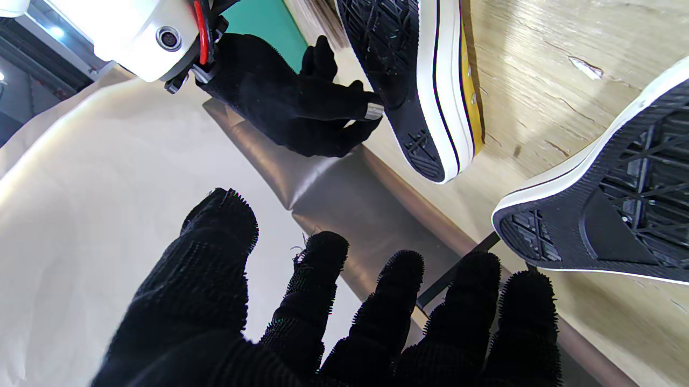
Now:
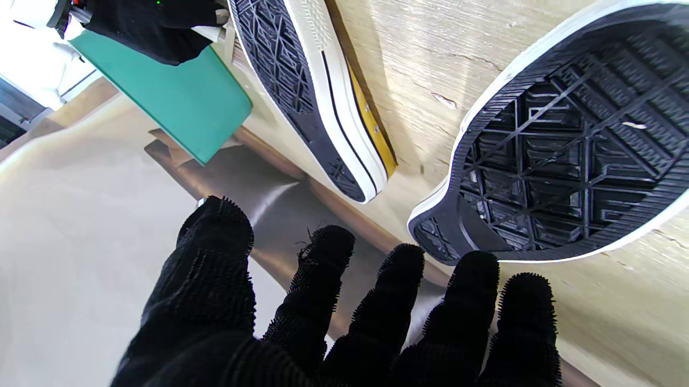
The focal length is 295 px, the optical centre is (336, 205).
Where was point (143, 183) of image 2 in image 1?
[199, 139]
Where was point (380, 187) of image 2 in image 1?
[463, 167]
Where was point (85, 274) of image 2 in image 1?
[144, 221]
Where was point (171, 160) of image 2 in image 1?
[227, 119]
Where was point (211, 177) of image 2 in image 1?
[264, 140]
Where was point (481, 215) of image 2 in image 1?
[625, 217]
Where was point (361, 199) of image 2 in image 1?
[439, 178]
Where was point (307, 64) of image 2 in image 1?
[416, 11]
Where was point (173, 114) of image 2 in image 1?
hidden
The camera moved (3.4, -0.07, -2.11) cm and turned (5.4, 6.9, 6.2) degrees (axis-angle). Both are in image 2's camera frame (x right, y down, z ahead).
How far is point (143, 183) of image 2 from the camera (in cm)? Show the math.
Same point in image 1: (199, 139)
Lens distortion: small
With the camera's turn undone = (199, 139) rotated by (-5.4, -6.9, -6.2) degrees = (150, 182)
Parallax in x = 150 - 143 = 7 px, too small to triangulate
Depth by eye ≈ 70.6 cm
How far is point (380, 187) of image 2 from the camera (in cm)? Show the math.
Same point in image 1: (463, 167)
Lens distortion: small
With the camera's turn undone = (463, 167) rotated by (-5.4, -6.9, -6.2) degrees = (419, 185)
Parallax in x = 419 - 380 = 39 px
Pixels from centre = 419 - 336 = 83 px
Depth = (focal length · move right - pixels from centre · move ahead) / parallax = (295 · 3.4 - 83 · (-2.11)) / 39 = (1003 - (-175.13)) / 39 = 1178.13 / 39 = 30.2 cm
